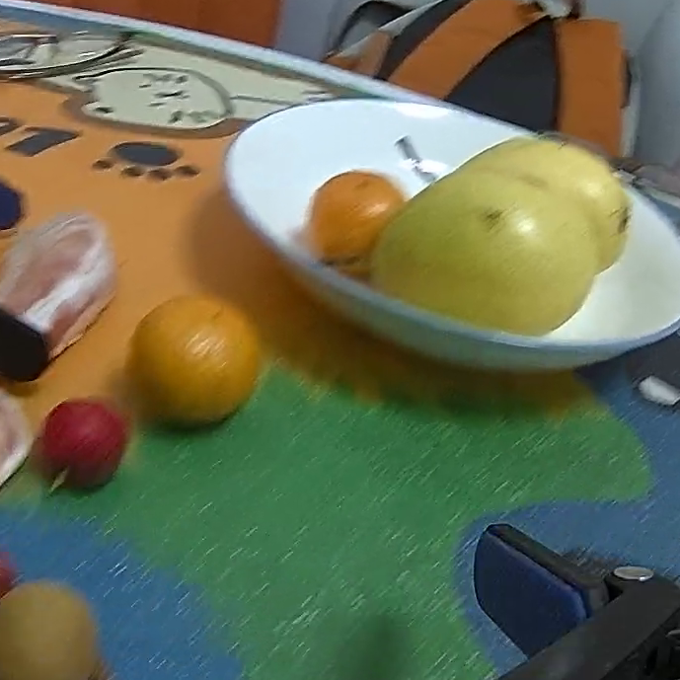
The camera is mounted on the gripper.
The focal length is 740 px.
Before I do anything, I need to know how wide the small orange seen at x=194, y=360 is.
3.8 cm
